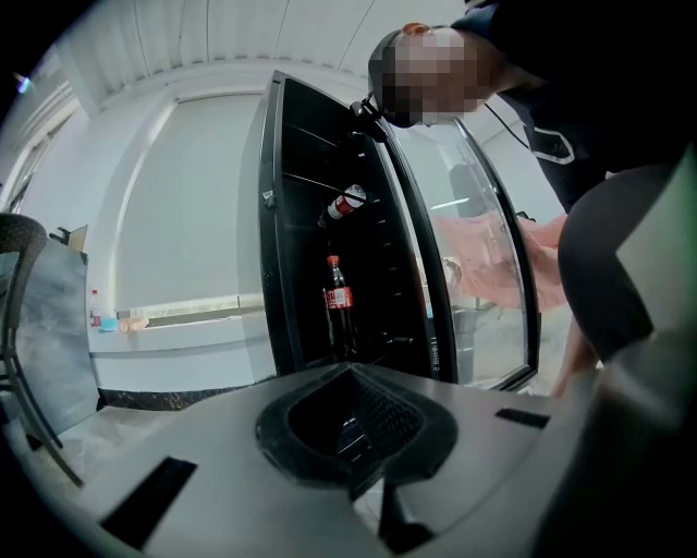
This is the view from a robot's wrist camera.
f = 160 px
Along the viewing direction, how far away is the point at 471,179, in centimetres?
The camera is 129.5 cm from the point at 471,179.
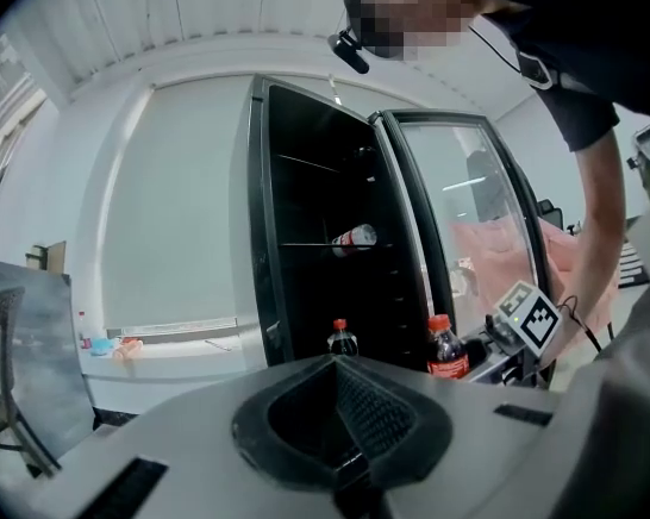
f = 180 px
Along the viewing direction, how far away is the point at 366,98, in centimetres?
The camera is 152.8 cm from the point at 366,98.
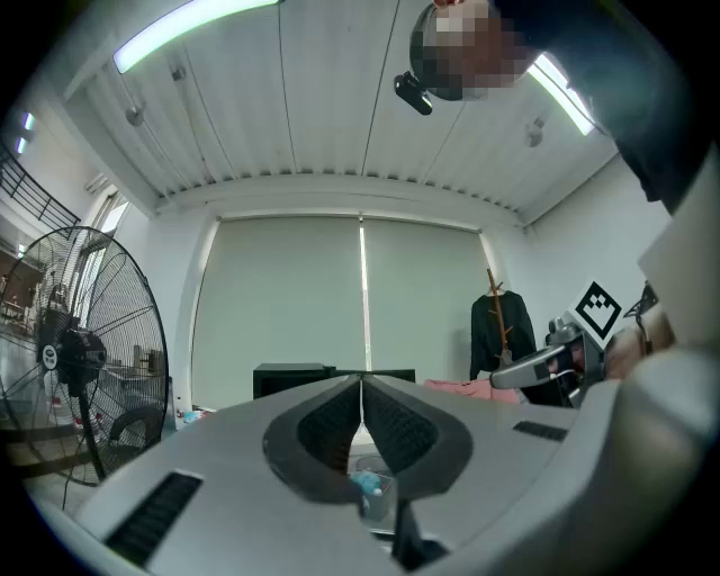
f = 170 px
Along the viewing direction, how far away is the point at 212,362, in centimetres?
The camera is 131.4 cm from the point at 212,362.
